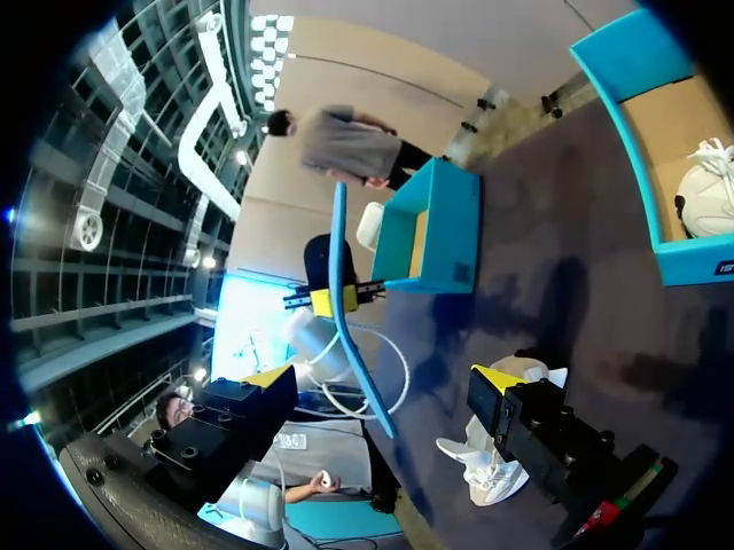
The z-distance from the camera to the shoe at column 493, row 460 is 22.3 cm.
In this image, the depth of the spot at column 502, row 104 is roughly 146.3 cm.
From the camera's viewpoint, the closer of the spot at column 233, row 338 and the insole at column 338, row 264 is the insole at column 338, row 264.
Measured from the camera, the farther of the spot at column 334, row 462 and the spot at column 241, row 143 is the spot at column 241, row 143.
